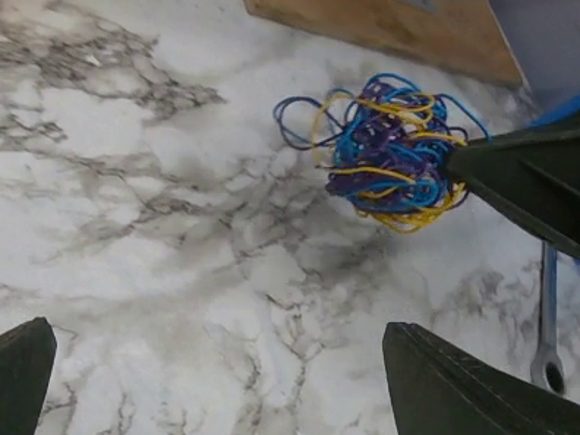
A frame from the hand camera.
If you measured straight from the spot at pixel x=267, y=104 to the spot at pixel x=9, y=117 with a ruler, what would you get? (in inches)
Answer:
7.2 inches
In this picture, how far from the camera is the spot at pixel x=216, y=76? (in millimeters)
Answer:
384 millimeters
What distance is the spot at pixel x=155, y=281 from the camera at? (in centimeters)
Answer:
28.6 centimeters
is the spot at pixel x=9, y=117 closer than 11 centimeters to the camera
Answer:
No
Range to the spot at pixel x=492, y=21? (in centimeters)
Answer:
76.0 centimeters
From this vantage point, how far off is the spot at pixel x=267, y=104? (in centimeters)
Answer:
40.7 centimeters
